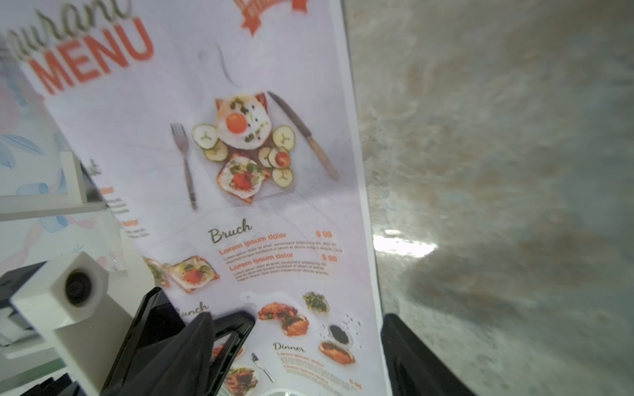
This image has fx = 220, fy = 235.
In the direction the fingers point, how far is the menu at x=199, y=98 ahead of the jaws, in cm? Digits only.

4

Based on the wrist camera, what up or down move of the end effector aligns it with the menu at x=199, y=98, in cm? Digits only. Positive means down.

-8

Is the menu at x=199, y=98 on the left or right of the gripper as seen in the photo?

left

